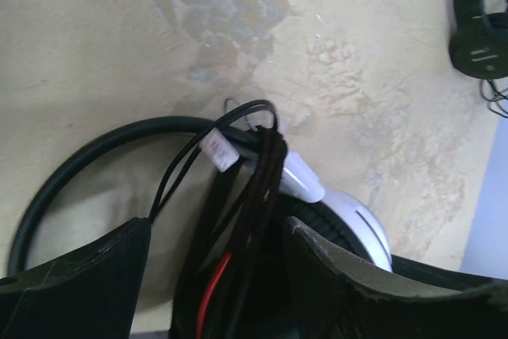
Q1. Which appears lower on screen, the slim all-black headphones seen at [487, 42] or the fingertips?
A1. The fingertips

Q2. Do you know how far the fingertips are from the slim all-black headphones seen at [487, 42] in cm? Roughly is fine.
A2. Approx. 35 cm

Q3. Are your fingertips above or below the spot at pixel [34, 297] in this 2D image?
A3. Above

